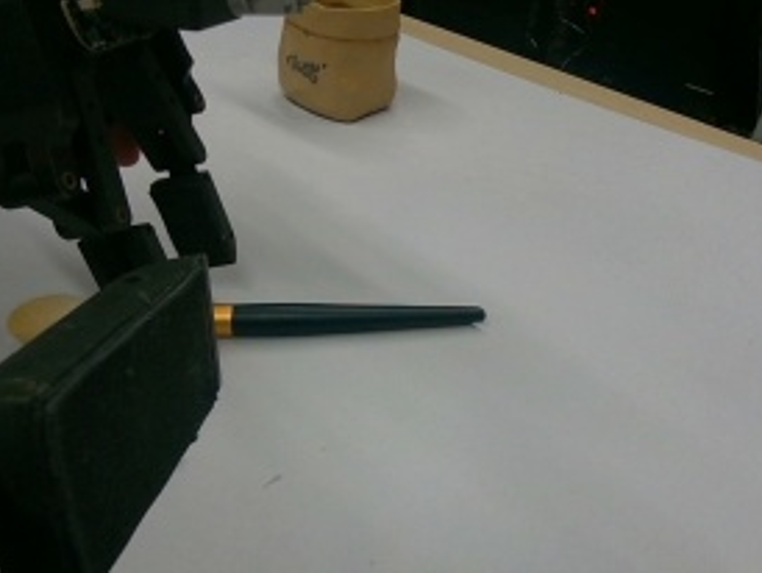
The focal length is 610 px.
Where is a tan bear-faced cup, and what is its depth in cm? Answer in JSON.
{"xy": [337, 37], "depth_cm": 38.0}
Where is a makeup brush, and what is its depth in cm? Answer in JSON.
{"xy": [240, 318], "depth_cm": 23.7}
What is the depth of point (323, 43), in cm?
38.4
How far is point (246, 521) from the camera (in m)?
0.182
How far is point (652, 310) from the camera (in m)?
0.282
